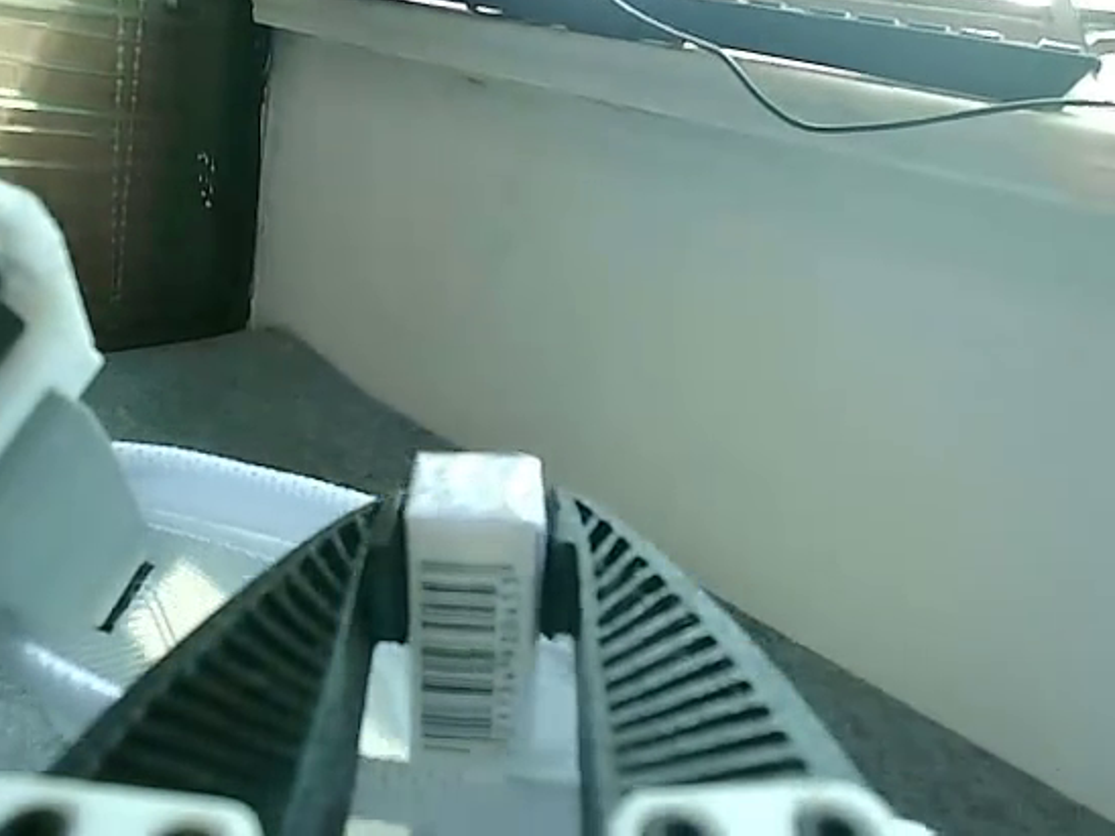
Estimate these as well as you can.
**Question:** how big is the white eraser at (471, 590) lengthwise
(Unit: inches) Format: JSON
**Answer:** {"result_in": 1.6}

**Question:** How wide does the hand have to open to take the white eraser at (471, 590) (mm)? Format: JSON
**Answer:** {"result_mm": 17}

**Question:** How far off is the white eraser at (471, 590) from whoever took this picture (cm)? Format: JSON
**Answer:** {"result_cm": 11.9}

